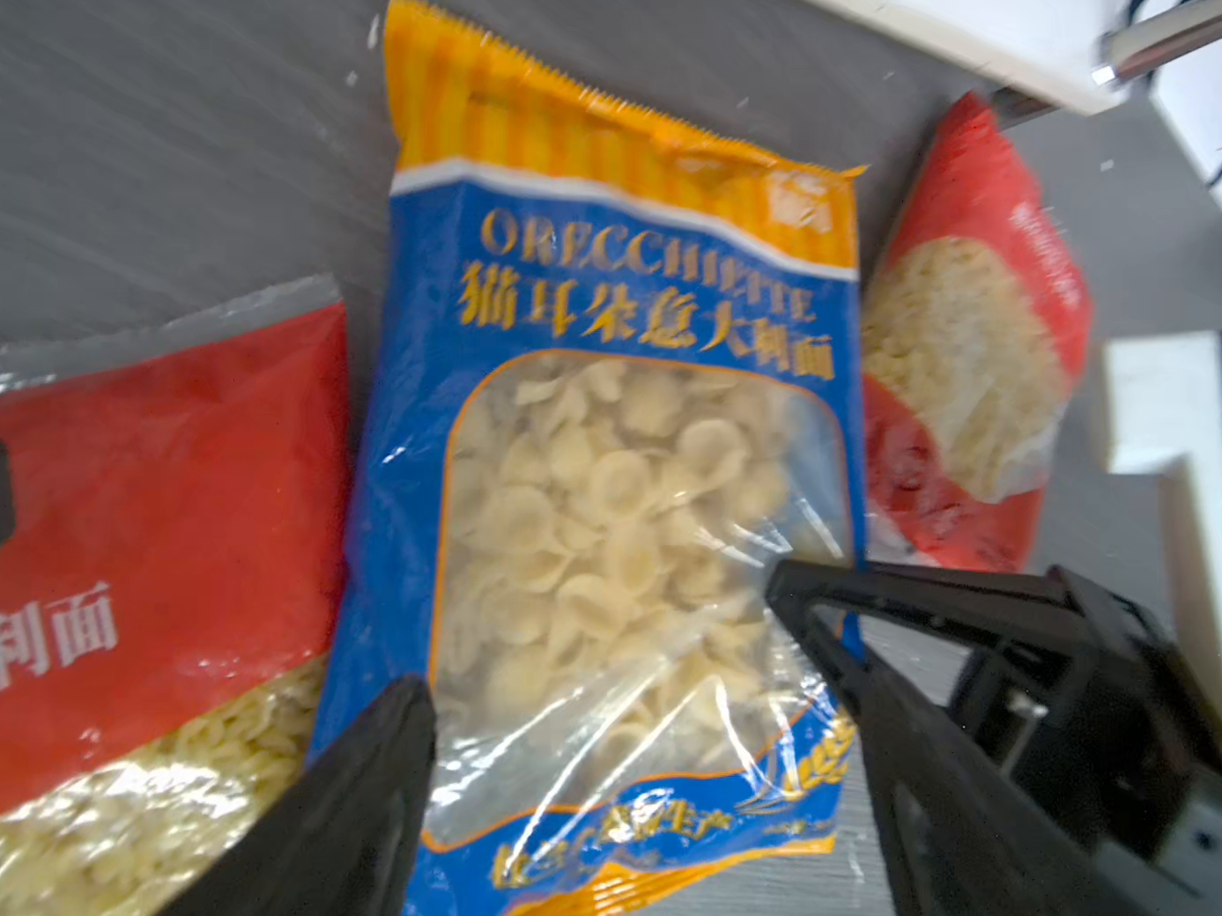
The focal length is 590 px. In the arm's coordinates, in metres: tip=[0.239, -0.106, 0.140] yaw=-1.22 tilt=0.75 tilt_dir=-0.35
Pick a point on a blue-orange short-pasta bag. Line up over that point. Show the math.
Blue-orange short-pasta bag: at (618, 464)
Spot straight below the gripper: (495, 599)
Offset right in the image ≈ 0.035 m
Offset up in the image ≈ 0.032 m
Image right, in the arm's axes = (cos(yaw), sin(yaw)) = (cos(-1.22), sin(-1.22)) = (0.344, -0.939)
Image up, in the arm's axes = (-sin(yaw), cos(yaw)) = (0.939, 0.344)
Move = offset right × image right + offset up × image up = 0.035 × (0.344, -0.939) + 0.032 × (0.939, 0.344) = (0.042, -0.022) m
Goal = tip + move = (0.239, -0.106) + (0.042, -0.022) = (0.281, -0.128) m
Distance to move = √(0.042² + (-0.022)²) = 0.047 m
Already lined up (within 0.02 m)? 0.047 ≥ 0.02, so no
